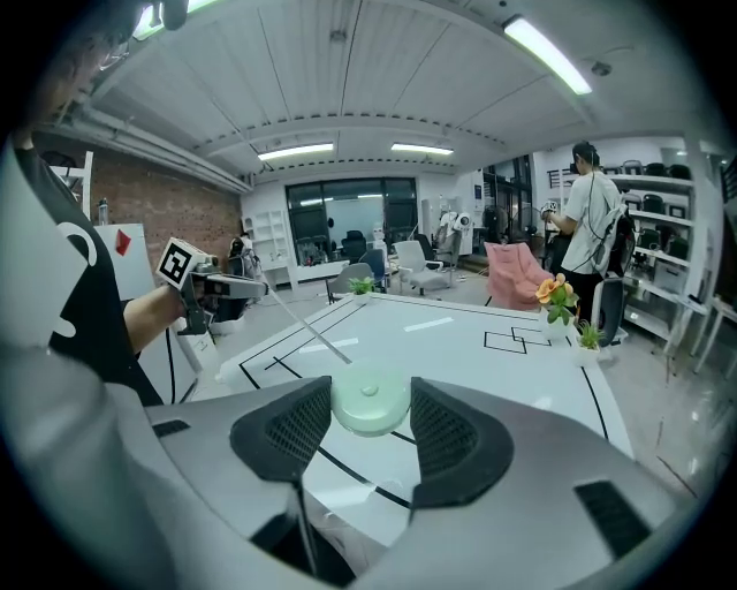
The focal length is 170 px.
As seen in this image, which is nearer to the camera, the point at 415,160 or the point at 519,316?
the point at 519,316

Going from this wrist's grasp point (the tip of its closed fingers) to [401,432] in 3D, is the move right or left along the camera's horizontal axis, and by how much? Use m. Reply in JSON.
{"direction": "right", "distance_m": 0.050}

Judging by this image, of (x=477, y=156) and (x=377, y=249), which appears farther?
(x=477, y=156)

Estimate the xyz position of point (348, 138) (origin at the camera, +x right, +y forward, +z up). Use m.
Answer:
(-0.432, 2.704, 3.024)

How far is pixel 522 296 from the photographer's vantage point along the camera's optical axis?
1422 mm

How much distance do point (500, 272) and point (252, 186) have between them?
17.108 ft

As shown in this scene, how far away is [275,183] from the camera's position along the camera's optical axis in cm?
371.3

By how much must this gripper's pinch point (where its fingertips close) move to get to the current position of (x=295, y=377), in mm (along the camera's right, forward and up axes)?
(-149, 218, -120)

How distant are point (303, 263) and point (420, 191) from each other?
384.2 cm

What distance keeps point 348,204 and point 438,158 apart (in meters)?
2.73

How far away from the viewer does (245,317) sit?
9.335 feet

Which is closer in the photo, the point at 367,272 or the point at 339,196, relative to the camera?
the point at 367,272

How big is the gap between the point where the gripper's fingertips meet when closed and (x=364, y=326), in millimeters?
399

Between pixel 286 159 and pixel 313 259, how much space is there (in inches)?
102.17

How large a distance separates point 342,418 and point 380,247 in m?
4.41

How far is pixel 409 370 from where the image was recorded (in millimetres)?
322

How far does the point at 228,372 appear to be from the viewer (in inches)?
13.00

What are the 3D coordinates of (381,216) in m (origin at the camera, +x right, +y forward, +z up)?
(0.319, 4.682, 2.218)

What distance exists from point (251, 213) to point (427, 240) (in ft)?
14.05

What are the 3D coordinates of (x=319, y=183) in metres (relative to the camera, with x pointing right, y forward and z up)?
(-1.375, 4.131, 2.978)

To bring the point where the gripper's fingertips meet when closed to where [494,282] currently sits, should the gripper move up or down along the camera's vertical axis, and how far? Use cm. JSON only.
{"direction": "up", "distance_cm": 18.3}

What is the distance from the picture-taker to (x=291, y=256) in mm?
4134

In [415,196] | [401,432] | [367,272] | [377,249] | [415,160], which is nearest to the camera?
[401,432]

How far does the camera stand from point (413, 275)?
2242 millimetres

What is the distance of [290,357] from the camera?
0.39m

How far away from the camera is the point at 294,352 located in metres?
0.41

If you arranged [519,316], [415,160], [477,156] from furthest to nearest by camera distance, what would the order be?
[415,160], [477,156], [519,316]
